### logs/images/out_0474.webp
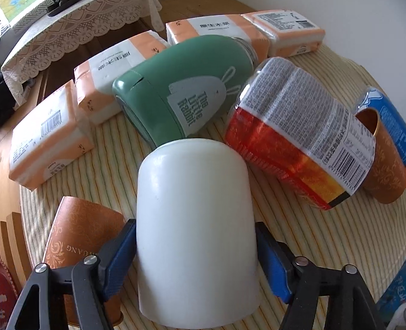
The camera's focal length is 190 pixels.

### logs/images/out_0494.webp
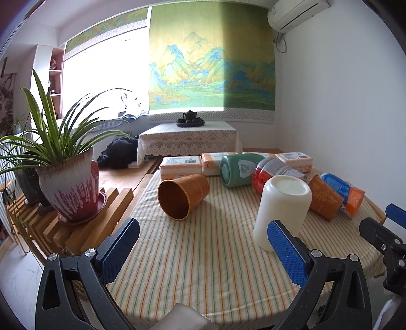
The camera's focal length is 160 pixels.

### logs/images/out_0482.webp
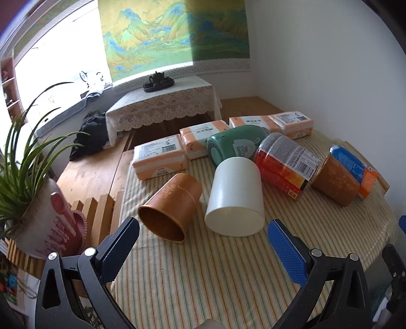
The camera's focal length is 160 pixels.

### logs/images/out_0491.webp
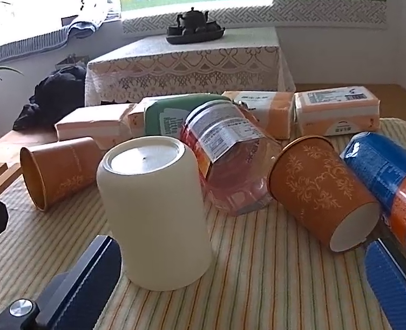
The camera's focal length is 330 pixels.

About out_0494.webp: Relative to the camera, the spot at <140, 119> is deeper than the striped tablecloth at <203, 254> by 1.457 meters.
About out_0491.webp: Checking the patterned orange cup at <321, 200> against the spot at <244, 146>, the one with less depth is the patterned orange cup at <321, 200>.
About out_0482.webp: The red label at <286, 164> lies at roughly 0.206 meters from the camera.
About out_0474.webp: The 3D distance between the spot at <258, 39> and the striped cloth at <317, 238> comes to 0.223 meters.
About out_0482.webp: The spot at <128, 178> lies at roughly 0.323 meters from the camera.
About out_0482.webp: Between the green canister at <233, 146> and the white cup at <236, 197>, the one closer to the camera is the white cup.
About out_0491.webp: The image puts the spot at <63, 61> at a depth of 1.867 meters.
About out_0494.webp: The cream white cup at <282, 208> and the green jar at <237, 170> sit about 0.175 meters from each other.
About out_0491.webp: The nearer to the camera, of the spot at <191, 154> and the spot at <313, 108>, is the spot at <191, 154>.
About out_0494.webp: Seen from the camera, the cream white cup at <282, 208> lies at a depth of 0.170 meters.
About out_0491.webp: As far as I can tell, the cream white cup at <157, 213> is 0.210 meters from the camera.
